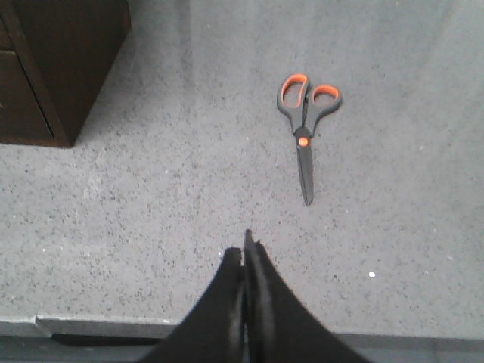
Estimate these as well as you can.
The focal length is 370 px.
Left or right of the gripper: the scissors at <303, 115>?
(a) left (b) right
b
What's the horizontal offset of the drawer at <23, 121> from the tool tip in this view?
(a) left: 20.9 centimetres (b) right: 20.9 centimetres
a
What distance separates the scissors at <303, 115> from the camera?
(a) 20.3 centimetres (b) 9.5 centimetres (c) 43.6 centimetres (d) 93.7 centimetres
c
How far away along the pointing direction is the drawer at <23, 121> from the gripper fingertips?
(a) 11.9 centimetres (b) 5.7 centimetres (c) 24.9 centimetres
c
